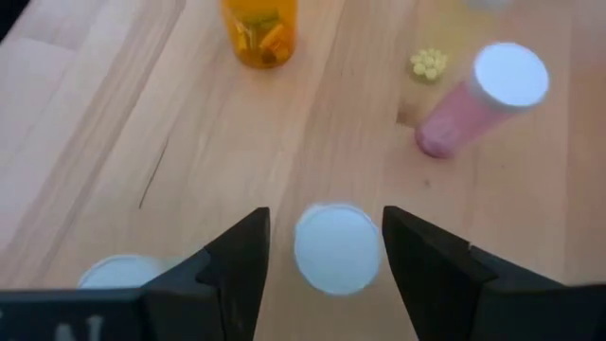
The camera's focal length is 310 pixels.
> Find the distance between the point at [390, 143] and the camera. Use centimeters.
About 16.1 centimeters from the camera.
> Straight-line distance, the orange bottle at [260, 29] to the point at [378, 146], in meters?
Close to 0.082 meters.
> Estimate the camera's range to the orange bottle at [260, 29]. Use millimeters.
It's 145 millimeters away.
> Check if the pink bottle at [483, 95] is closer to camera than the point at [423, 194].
Yes
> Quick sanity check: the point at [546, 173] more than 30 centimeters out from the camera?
No
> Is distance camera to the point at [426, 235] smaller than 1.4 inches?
No
